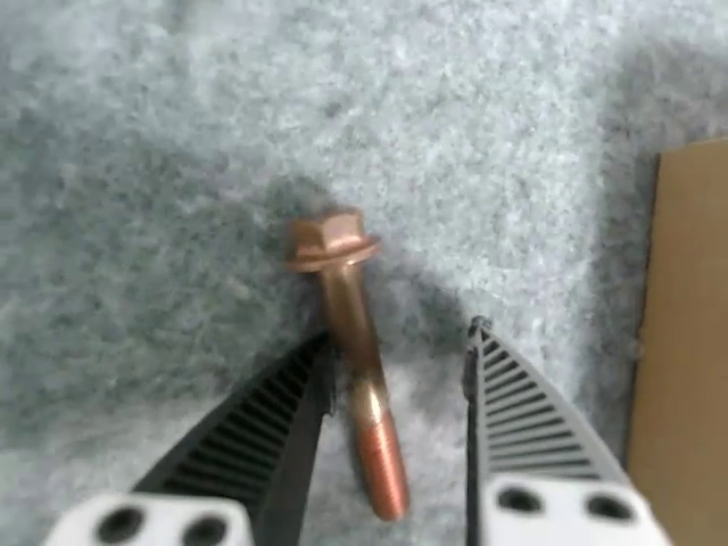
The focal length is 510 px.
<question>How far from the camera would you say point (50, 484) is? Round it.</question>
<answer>4 inches.</answer>
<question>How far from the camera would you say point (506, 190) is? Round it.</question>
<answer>5 inches.</answer>
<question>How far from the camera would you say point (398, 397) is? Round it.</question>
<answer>5 inches.</answer>
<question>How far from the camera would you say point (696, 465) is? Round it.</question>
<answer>5 inches.</answer>
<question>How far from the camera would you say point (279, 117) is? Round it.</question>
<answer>4 inches.</answer>
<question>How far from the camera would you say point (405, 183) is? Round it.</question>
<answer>5 inches.</answer>
